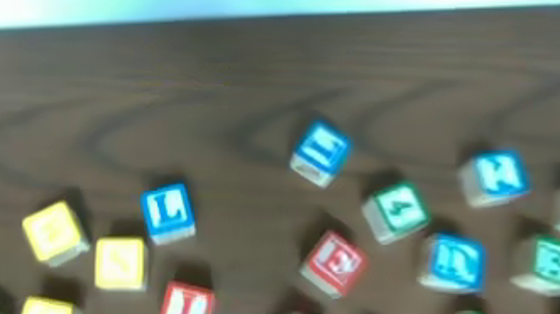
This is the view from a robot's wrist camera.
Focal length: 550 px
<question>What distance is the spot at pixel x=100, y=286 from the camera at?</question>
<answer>Roughly 0.340 meters.</answer>
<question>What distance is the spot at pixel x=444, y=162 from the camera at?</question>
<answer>Roughly 0.427 meters.</answer>
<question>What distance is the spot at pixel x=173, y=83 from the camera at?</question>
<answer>Roughly 0.426 meters.</answer>
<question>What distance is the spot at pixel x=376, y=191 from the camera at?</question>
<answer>Roughly 0.413 meters.</answer>
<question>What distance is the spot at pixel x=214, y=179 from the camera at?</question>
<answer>Roughly 0.402 meters.</answer>
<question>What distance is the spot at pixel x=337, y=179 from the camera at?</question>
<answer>Roughly 0.413 meters.</answer>
